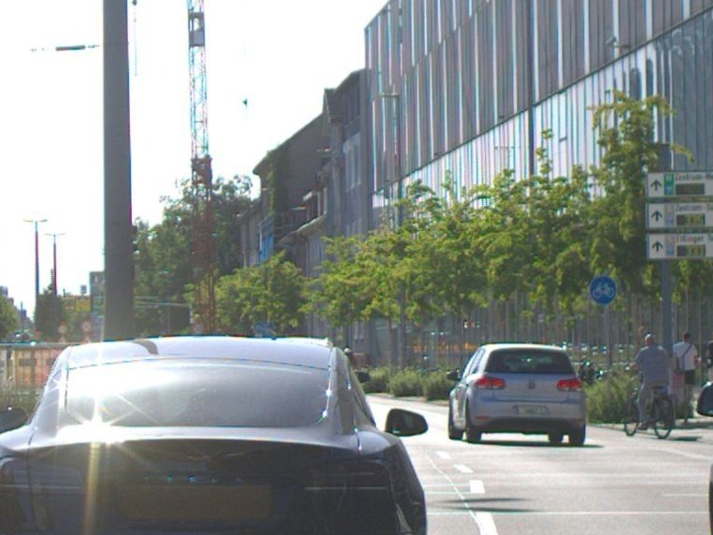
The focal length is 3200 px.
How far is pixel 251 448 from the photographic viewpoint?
41.3 feet

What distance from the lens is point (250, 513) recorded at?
41.3ft

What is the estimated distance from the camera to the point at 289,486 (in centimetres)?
1250

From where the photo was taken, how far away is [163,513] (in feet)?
41.2

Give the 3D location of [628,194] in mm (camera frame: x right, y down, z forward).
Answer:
(5585, -1486, 66396)

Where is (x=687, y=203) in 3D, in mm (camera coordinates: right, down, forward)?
(6087, -1163, 59661)

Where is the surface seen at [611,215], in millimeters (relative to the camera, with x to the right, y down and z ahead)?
(5831, -1167, 73896)

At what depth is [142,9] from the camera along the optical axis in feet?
158

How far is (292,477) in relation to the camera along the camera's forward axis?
1255 cm

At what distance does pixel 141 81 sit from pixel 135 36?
0.68 meters

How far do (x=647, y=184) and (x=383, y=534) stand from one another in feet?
173

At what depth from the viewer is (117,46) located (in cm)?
4840

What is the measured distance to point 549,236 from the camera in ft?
246

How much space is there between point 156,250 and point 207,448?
35.8 meters

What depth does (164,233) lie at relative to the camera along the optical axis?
159ft
